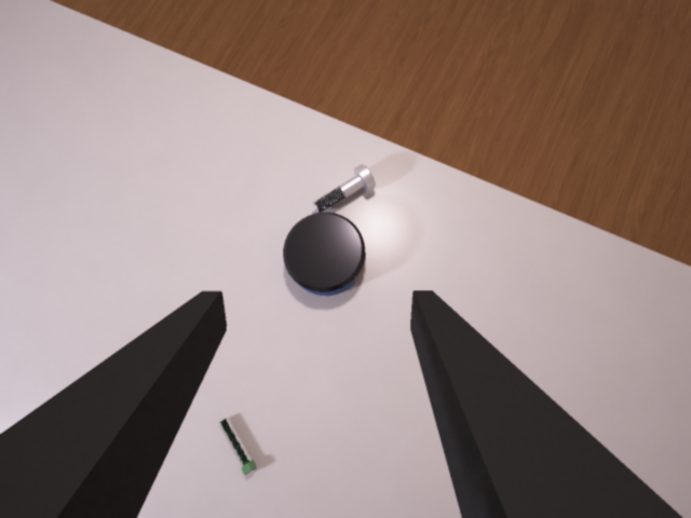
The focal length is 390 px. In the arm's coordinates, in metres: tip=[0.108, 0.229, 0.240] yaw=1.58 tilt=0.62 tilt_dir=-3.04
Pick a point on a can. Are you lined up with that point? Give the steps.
Can: pixel (325, 254)
Where the gripper would land if lowered vertically: (351, 336)
Gap right in the picture ~ -0.024 m
Gap up in the picture ~ 0.080 m
Picture right, in the arm's axes = (cos(yaw), sin(yaw)) = (cos(1.58), sin(1.58)) = (-0.009, 1.000)
Picture up, in the arm's axes = (-sin(yaw), cos(yaw)) = (-1.000, -0.009)
Move = gap right * picture right + gap up * picture up = -0.024 * (-0.009, 1.000) + 0.080 * (-1.000, -0.009) = (-0.080, -0.025) m
New position = tip + move = (0.108, 0.229) + (-0.080, -0.025) = (0.028, 0.204) m
Distance to move = sqrt((-0.080)**2 + (-0.025)**2) = 0.084 m
Lined up (within 0.02 m)? 0.084 >= 0.02, so no
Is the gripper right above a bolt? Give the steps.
Bolt: pixel (236, 446)
Where the gripper would land if lowered vertically: (351, 336)
Gap right in the picture ~ -0.112 m
Gap up in the picture ~ -0.105 m
Picture right, in the arm's axes = (cos(yaw), sin(yaw)) = (cos(1.58), sin(1.58)) = (-0.009, 1.000)
Picture up, in the arm's axes = (-sin(yaw), cos(yaw)) = (-1.000, -0.009)
Move = gap right * picture right + gap up * picture up = -0.112 * (-0.009, 1.000) + (-0.105) * (-1.000, -0.009) = (0.106, -0.111) m
New position = tip + move = (0.108, 0.229) + (0.106, -0.111) = (0.214, 0.118) m
Distance to move = sqrt(0.106**2 + (-0.111)**2) = 0.153 m
Lined up (within 0.02 m)? 0.153 >= 0.02, so no
